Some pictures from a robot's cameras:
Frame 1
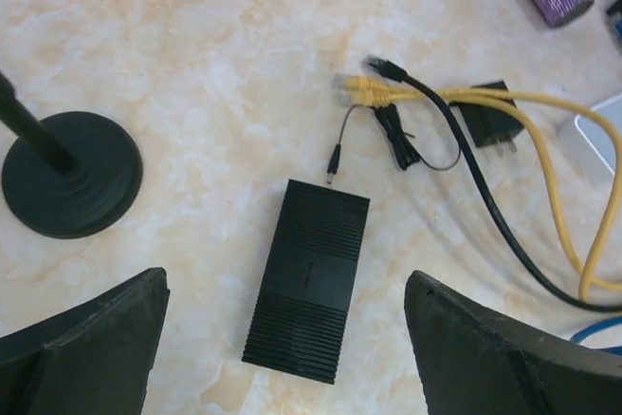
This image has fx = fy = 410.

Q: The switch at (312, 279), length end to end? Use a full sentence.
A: Tip to tip, the switch at (312, 279) measures about 0.137 meters.
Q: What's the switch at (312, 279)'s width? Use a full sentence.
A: The switch at (312, 279) has a width of 0.064 meters.
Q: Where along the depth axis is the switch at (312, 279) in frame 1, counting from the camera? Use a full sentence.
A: The camera sees the switch at (312, 279) in frame 1 at a depth of 0.295 meters.
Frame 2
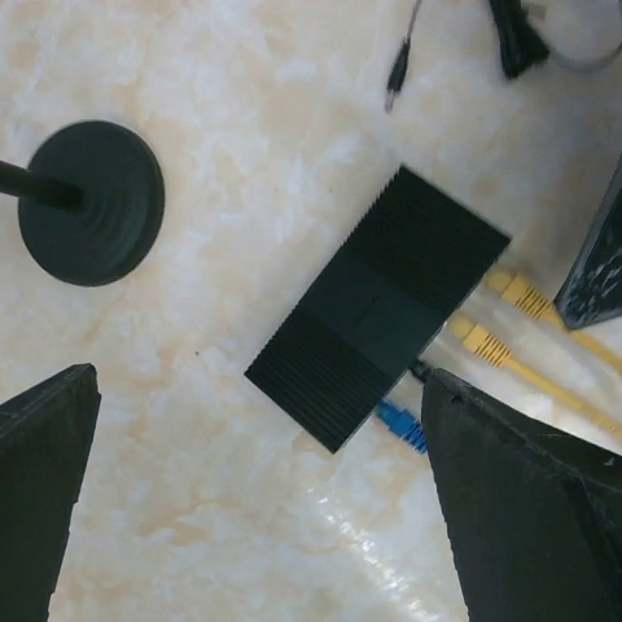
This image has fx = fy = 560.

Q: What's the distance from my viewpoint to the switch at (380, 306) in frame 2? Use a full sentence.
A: The switch at (380, 306) in frame 2 sits 0.282 meters from the camera.
